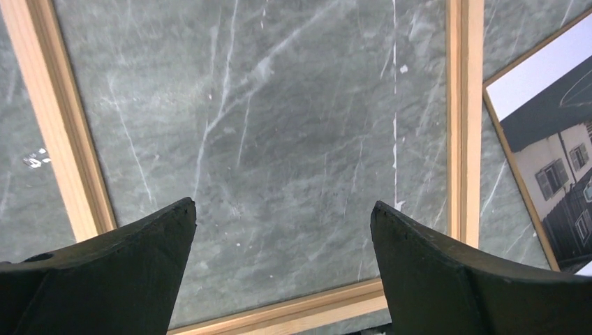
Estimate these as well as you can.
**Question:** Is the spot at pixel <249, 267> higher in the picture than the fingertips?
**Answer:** nope

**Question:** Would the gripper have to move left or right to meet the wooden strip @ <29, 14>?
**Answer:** left

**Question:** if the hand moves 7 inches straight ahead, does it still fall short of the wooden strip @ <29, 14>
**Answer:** nope

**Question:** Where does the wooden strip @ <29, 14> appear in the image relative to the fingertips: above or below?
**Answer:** above

